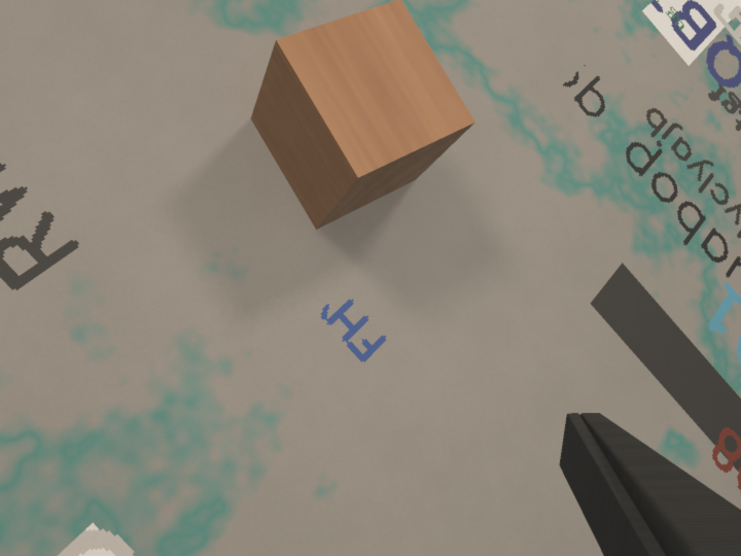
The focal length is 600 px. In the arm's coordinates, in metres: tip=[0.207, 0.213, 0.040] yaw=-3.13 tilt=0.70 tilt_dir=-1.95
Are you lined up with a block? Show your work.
Block: pixel (356, 110)
Going straight down, the gripper lands at: (221, 441)
Offset right in the picture ≈ 0.024 m
Offset up in the picture ≈ 0.075 m
Picture right, in the arm's axes = (cos(yaw), sin(yaw)) = (cos(-3.13), sin(-3.13)) = (-1.000, -0.012)
Picture up, in the arm's axes = (-sin(yaw), cos(yaw)) = (0.012, -1.000)
Move = offset right × picture right + offset up × picture up = 0.024 × (-1.000, -0.012) + 0.075 × (0.012, -1.000) = (-0.023, -0.075) m
Target = tip + move = (0.207, 0.213) + (-0.023, -0.075) = (0.184, 0.138) m
Length of the move = √((-0.023)² + (-0.075)²) = 0.078 m
Lined up (within 0.02 m)? 0.078 ≥ 0.02, so no
